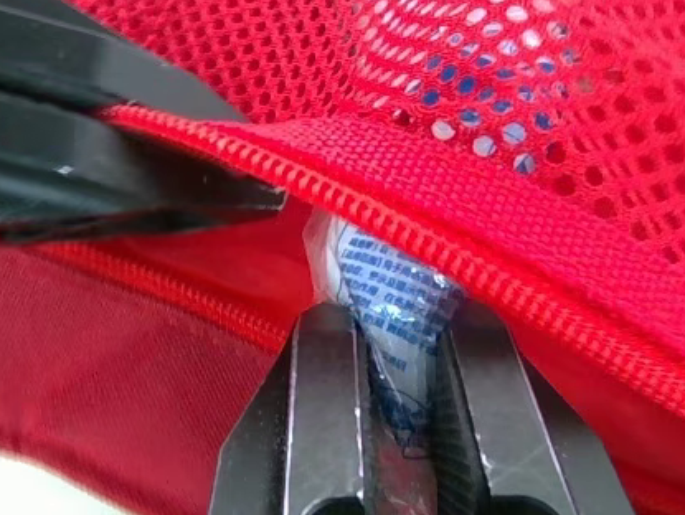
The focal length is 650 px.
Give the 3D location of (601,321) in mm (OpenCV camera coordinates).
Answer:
(30, 7, 75)

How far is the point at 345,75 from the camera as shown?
113 millimetres

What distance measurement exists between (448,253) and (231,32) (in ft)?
0.254

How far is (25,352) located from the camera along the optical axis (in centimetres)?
12.0

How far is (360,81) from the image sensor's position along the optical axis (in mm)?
109

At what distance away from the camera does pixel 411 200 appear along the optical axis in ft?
0.248

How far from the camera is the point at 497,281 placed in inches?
2.97

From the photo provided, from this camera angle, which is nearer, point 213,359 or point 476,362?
point 476,362

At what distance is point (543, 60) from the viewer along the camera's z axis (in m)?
0.095

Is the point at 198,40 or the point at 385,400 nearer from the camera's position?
the point at 385,400

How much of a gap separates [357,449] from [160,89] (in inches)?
2.13

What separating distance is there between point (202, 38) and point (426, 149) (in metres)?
0.065

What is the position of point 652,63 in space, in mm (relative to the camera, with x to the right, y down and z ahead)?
(46, -29, 98)

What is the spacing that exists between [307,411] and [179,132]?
0.036 meters

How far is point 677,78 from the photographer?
98 millimetres

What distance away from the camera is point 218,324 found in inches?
4.54

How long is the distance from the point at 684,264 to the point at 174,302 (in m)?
0.083

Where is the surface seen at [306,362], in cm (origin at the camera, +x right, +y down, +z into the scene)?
(-0.4, 1.2, 7.2)

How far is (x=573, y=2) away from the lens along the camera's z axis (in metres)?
0.099

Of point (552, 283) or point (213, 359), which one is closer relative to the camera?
point (552, 283)

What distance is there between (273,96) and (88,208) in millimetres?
50
